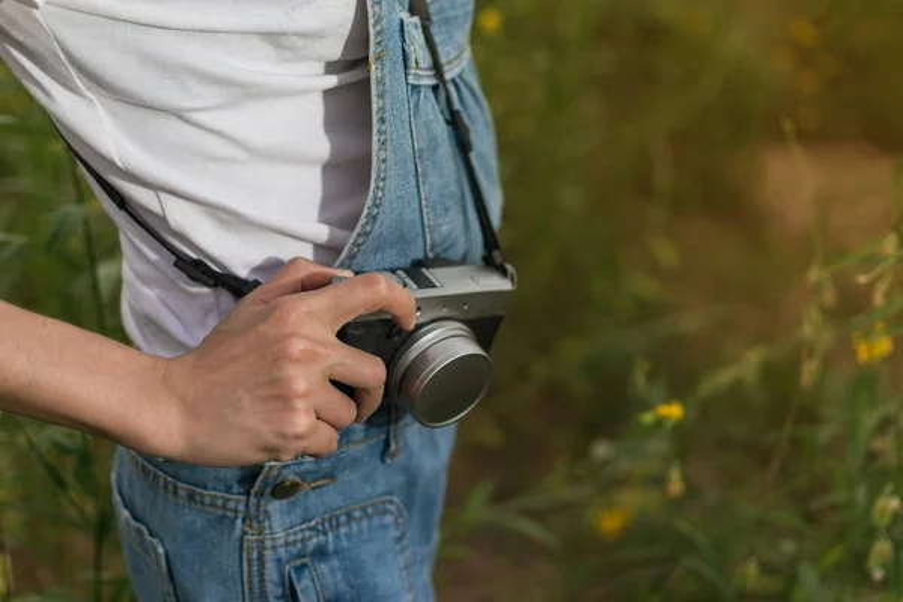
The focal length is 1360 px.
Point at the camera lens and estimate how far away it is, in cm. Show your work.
Pixel: (441, 373)
Opposite edges: (422, 423), (462, 324)
Span in the image = sqrt((462 - 422)**2 + (423 - 324)**2) = 107 px
Actual span ~ 5.5 cm
Depth = focal length * actual span / span in the image = 1360 * 5.5 / 107 = 69.9 cm
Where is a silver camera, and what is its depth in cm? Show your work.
Pixel: (438, 337)
Opposite edges: (405, 407), (474, 265)
Span in the image = sqrt((474 - 405)**2 + (407 - 265)**2) = 158 px
Actual span ~ 8.1 cm
Depth = focal length * actual span / span in the image = 1360 * 8.1 / 158 = 69.7 cm
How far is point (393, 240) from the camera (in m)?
0.691
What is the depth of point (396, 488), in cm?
73.6
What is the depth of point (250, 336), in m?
0.628
